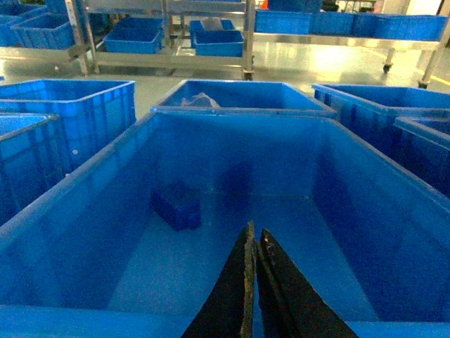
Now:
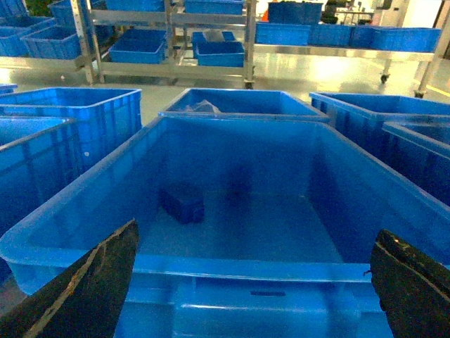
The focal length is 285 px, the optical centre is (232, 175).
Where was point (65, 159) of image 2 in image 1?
[47, 160]
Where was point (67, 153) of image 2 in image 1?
[49, 153]
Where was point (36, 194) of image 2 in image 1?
[12, 204]
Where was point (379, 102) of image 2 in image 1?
[385, 94]
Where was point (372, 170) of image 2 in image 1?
[391, 176]
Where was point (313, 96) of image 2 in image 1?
[316, 88]
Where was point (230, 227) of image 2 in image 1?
[229, 233]
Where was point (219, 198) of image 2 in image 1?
[216, 201]
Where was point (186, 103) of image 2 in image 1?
[182, 96]
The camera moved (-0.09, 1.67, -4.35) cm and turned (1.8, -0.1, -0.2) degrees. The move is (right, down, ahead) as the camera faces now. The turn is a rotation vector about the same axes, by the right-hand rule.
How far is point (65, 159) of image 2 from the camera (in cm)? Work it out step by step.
In image 1: (47, 160)
Lens distortion: small
Corrected for the turn = (47, 160) rotated by (-1.8, 0.1, 0.2) degrees = (48, 168)
Shift in x = 48 - 65 = -17 px
Pixels from centre = 48 - 232 = -184 px
Depth = (focal length * move right - pixels from centre * move ahead) / shift = (285 * (-0.09) - (-184) * (-4.35)) / (-17) = (-25.65 - 800.4) / (-17) = -826.05 / (-17) = 48.6 cm
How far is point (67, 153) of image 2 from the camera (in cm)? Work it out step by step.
In image 1: (49, 153)
Lens distortion: small
Corrected for the turn = (49, 153) rotated by (-1.8, 0.1, 0.2) degrees = (50, 161)
Shift in x = 50 - 67 = -17 px
Pixels from centre = 50 - 232 = -182 px
Depth = (focal length * move right - pixels from centre * move ahead) / shift = (285 * (-0.09) - (-182) * (-4.35)) / (-17) = (-25.65 - 791.7) / (-17) = -817.35 / (-17) = 48.1 cm
